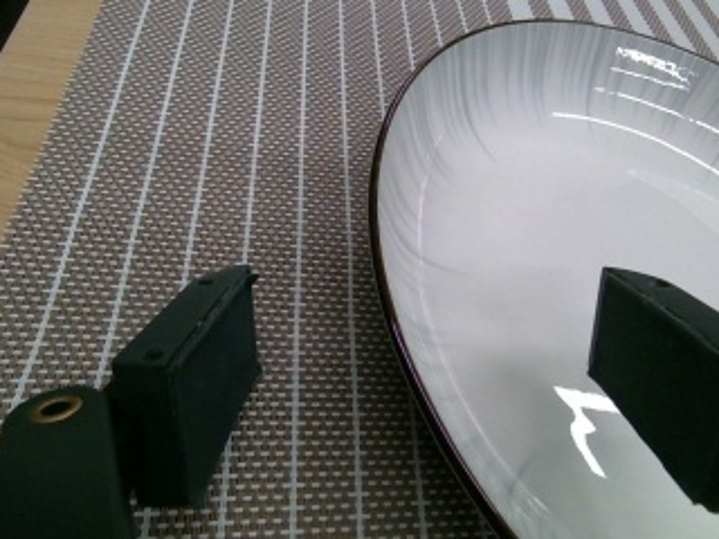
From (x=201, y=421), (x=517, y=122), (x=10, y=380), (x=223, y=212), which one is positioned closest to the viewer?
(x=201, y=421)

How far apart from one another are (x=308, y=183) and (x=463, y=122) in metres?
0.05

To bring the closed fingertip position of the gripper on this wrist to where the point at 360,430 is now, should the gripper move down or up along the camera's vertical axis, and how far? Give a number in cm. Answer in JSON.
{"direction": "down", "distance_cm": 2.6}

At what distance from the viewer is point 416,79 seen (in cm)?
11.6

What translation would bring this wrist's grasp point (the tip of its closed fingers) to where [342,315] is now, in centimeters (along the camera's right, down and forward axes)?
(-1.9, 0.3, 0.2)

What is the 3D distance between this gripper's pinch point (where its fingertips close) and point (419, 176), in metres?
0.03

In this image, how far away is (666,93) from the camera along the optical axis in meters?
0.16

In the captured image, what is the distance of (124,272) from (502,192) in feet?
0.33

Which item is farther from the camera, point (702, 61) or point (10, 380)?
point (702, 61)

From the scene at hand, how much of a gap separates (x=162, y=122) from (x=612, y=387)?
0.411 feet

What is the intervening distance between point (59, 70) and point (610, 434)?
0.17 m

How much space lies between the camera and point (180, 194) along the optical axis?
0.404 ft

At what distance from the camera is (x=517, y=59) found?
14.2 cm

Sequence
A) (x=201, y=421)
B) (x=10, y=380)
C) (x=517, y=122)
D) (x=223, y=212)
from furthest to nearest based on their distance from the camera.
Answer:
(x=517, y=122) → (x=223, y=212) → (x=10, y=380) → (x=201, y=421)

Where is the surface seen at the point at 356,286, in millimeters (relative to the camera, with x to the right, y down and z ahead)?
(-1, 4, 120)

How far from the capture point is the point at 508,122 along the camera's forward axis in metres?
0.14

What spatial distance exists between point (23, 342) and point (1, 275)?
17mm

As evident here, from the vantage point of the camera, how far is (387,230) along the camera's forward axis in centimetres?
9.0

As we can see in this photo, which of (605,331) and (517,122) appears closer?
(605,331)

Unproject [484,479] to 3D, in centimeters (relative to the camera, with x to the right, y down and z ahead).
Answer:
(2.0, 3.3, 7.7)

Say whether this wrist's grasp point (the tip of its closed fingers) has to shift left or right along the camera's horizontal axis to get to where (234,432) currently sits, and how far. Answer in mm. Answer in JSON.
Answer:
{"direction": "left", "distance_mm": 39}

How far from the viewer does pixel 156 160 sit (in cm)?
12.7

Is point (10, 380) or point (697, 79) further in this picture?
point (697, 79)

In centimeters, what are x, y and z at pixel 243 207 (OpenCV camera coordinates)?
(-2.9, -1.6, 12.5)

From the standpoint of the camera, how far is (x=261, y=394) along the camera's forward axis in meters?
0.10

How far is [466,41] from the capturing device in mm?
129

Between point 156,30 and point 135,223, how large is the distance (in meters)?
0.07
